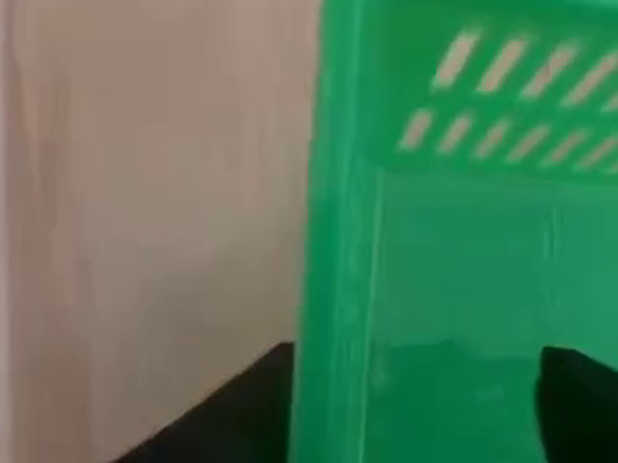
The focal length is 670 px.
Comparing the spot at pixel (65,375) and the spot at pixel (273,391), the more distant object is the spot at pixel (65,375).
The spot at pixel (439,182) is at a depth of 5.1in.
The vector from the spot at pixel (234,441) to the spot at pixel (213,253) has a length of 2.5in.
